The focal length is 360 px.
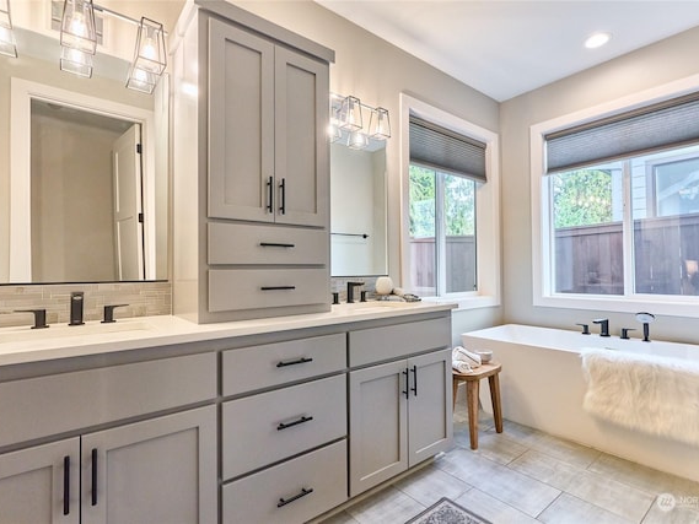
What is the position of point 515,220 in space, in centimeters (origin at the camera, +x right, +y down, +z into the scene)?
(158, -40, 345)

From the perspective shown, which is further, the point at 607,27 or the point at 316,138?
the point at 607,27

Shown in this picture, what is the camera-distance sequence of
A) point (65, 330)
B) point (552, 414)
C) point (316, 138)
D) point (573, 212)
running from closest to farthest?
point (65, 330)
point (316, 138)
point (552, 414)
point (573, 212)

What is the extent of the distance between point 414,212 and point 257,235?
1.71 m

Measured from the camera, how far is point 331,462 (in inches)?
61.6

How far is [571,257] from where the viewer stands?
325cm

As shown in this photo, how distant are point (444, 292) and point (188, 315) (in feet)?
7.47

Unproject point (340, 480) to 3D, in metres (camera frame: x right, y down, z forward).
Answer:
(-0.04, 0.96, 1.60)

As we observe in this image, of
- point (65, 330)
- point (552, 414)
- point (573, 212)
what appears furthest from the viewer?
point (573, 212)

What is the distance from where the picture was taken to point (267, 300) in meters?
1.57

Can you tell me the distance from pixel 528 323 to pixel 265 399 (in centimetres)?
279

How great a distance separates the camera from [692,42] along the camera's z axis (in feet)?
8.12

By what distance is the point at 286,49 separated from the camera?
165 cm

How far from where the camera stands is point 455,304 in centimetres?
212

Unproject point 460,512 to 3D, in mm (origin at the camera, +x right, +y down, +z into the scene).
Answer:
(508, 1151, 1667)

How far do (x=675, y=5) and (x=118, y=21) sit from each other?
316cm

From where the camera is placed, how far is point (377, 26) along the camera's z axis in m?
2.44

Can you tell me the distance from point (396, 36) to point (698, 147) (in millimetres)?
2312

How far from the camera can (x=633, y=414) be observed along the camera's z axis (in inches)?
80.0

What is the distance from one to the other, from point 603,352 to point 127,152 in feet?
9.24

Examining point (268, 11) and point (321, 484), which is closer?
point (321, 484)

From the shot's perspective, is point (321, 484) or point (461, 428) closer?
point (321, 484)

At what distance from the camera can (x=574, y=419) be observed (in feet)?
7.57
